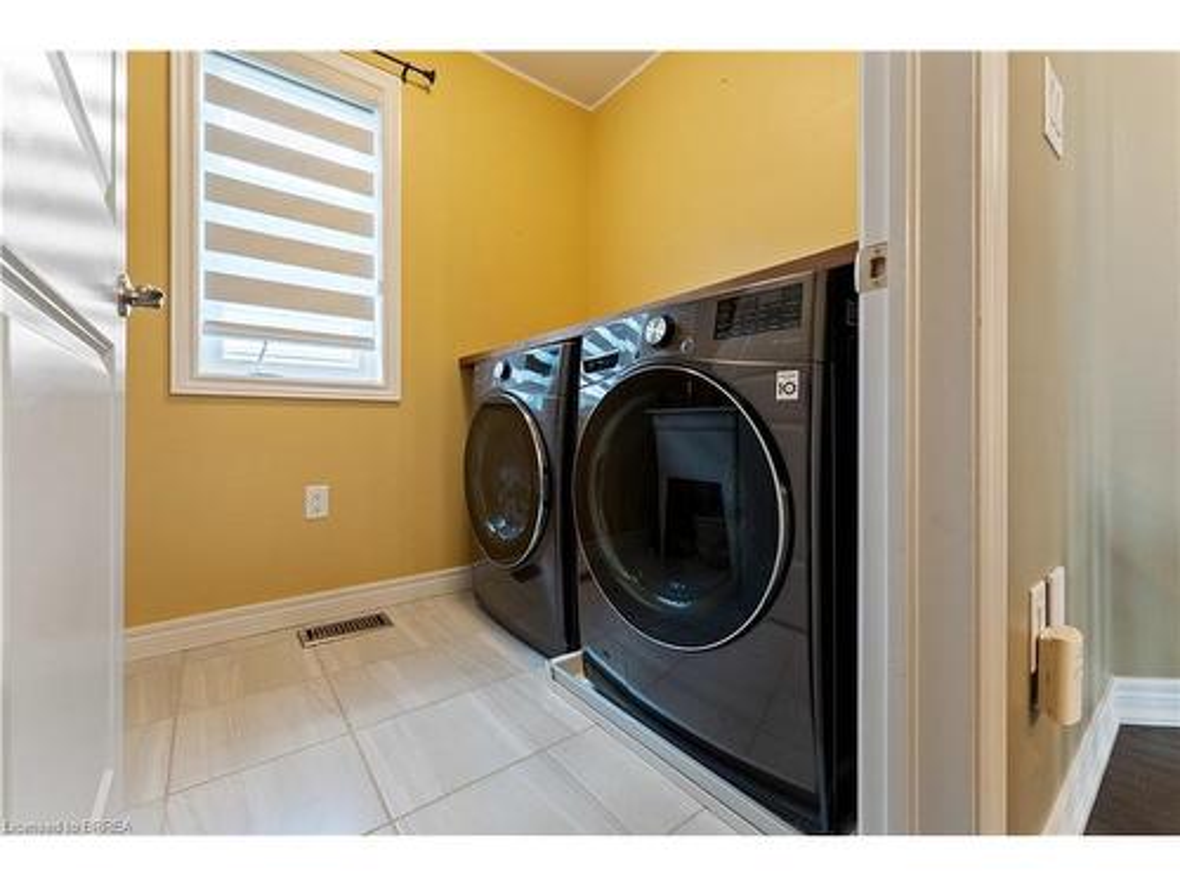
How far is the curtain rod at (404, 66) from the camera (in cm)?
184.1
